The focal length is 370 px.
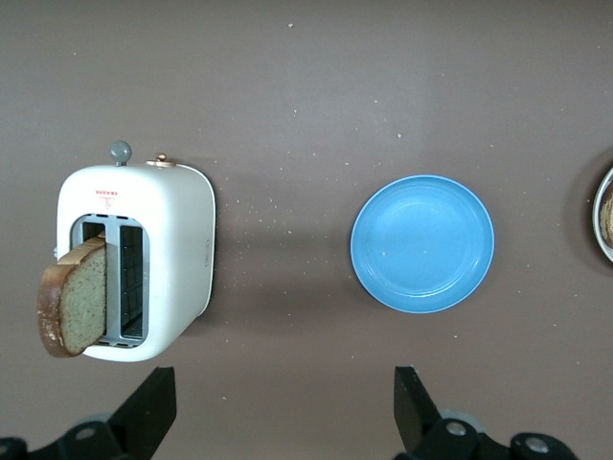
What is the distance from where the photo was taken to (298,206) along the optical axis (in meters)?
0.541

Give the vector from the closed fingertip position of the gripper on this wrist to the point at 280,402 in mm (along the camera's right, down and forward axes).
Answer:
(-37, 210, 435)

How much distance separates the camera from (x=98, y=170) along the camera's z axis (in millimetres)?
386

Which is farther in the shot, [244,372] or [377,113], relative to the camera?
[244,372]

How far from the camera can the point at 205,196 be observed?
50.1cm

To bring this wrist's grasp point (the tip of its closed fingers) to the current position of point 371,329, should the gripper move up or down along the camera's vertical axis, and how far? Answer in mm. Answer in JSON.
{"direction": "down", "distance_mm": 84}

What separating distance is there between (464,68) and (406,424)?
1.644ft

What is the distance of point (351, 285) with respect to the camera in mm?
559

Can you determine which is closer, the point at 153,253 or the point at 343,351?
the point at 153,253

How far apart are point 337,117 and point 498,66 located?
22.6 centimetres

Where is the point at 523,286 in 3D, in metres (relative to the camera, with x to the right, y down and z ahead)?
(0.318, 0.077, 0.548)

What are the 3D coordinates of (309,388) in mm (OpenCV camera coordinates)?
(0, 247, 592)

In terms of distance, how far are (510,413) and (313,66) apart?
60.8cm

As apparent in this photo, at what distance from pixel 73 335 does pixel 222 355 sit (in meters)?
0.265

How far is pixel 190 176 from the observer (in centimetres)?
48.2

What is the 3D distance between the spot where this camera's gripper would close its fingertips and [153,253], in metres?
0.279

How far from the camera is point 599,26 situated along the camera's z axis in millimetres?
483

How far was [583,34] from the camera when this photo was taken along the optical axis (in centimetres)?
48.6

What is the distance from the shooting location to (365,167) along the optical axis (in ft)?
1.731

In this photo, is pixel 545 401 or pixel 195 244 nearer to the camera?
pixel 195 244

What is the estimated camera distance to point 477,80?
19.73 inches

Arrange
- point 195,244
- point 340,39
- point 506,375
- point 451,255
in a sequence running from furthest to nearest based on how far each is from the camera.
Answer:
point 506,375 > point 451,255 > point 340,39 > point 195,244

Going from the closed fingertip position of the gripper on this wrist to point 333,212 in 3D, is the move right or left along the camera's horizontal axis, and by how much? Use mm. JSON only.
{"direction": "right", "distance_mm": 45}

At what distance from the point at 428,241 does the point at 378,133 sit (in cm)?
17.0

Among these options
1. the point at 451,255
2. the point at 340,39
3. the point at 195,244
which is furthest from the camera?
the point at 451,255

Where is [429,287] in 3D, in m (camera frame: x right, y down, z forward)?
(0.176, 0.078, 0.544)

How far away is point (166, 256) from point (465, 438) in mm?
359
